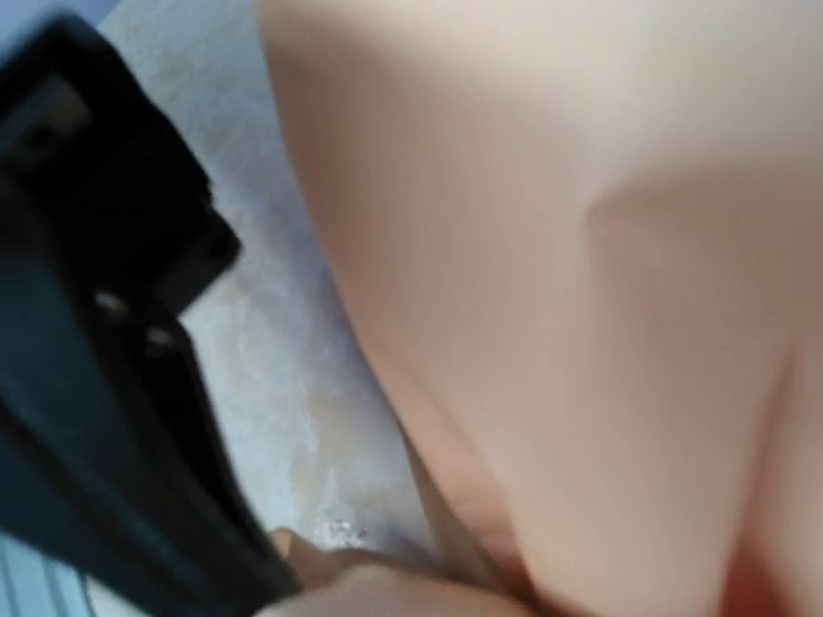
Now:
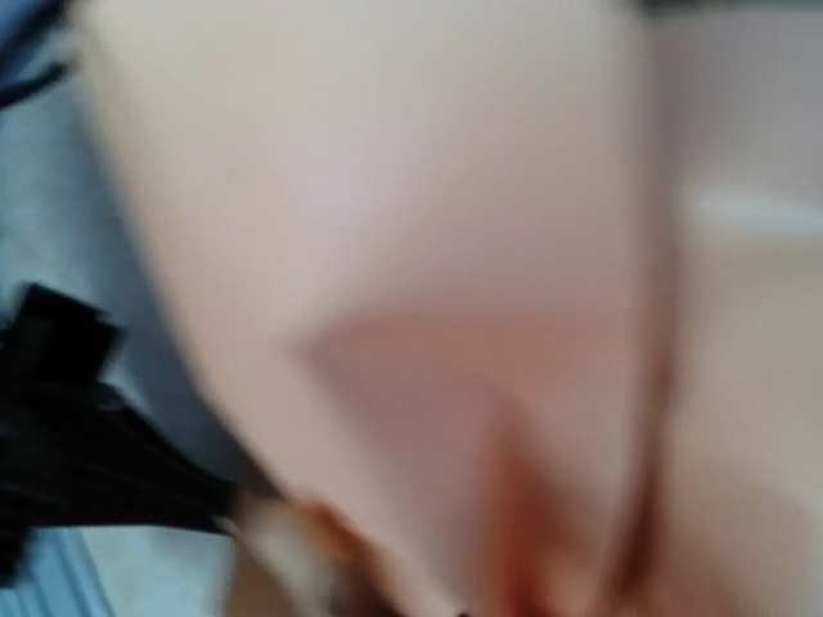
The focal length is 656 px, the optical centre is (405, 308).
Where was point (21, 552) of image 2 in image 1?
moved
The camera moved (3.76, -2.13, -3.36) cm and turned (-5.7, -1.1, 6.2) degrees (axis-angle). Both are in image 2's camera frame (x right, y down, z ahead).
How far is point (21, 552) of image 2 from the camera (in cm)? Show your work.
In image 1: it moved, so can't triangulate
Depth ≈ 12.4 cm
